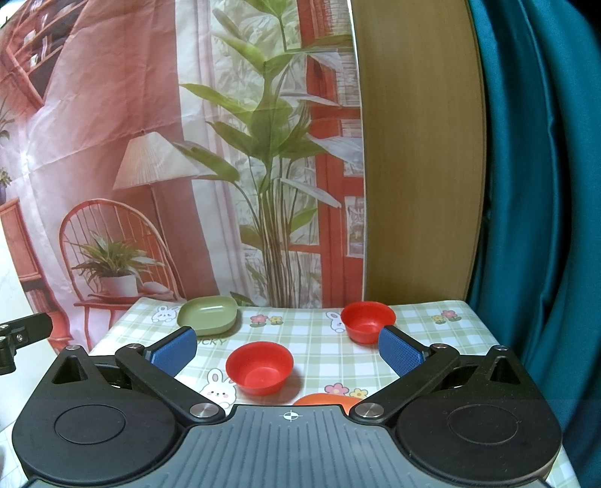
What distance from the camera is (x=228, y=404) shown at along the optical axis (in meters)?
0.43

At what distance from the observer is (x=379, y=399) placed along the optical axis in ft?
0.20

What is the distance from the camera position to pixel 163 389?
0.06 metres

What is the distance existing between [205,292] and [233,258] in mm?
152

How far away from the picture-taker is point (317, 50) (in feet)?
1.52

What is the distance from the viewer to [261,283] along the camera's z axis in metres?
0.73

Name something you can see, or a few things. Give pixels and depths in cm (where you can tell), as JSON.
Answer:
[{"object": "orange plate", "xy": [325, 400]}, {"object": "table", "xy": [432, 330], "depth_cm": 55.6}, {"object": "wooden panel", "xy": [417, 150], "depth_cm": 55.0}]

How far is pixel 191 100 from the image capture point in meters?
0.52

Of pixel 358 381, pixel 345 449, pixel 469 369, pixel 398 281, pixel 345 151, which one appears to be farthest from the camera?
pixel 398 281

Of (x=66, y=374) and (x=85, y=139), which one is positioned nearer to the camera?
(x=66, y=374)

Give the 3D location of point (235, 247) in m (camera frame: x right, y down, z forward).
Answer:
(-0.129, -0.035, 0.689)

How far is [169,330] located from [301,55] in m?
0.69

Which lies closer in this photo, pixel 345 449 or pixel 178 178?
pixel 345 449

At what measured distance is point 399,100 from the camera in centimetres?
51.0

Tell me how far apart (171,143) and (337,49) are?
42.0 centimetres

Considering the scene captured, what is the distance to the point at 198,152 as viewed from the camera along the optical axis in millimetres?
571

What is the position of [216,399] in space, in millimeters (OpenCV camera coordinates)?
(-124, 240, 439)

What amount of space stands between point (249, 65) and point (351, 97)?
0.739ft
